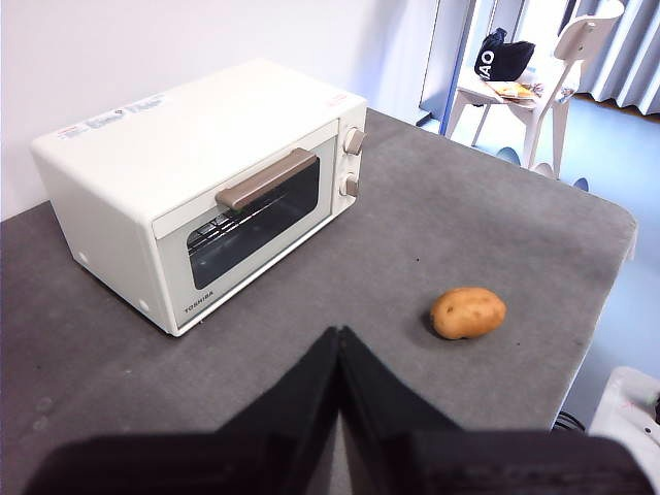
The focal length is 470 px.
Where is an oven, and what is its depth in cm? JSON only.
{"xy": [205, 186], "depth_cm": 47.1}
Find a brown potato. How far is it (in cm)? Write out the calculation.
Pixel: (469, 312)
Edge pixels: (429, 316), (507, 309)
Size in the image = √((507 - 429)² + (316 - 309)²) = 78 px
Physical size ≈ 9.6 cm
Distance = focal length · physical size / size in the image = 470 · 9.6 / 78 = 57.8 cm
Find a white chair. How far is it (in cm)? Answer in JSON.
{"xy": [582, 39], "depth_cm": 162.8}
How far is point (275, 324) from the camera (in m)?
0.601
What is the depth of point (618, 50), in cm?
288.2
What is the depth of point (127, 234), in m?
0.465
